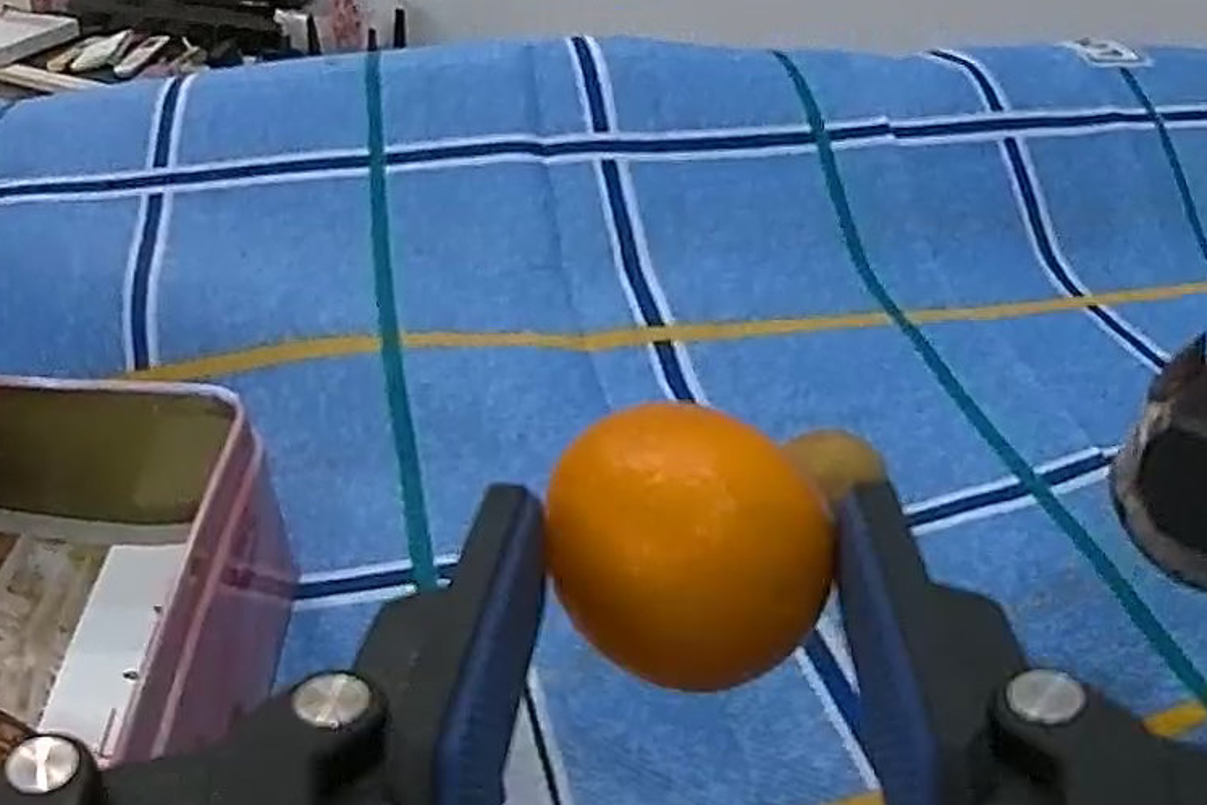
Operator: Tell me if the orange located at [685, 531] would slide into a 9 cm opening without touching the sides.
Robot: yes
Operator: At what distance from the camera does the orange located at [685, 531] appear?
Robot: 11.3 cm
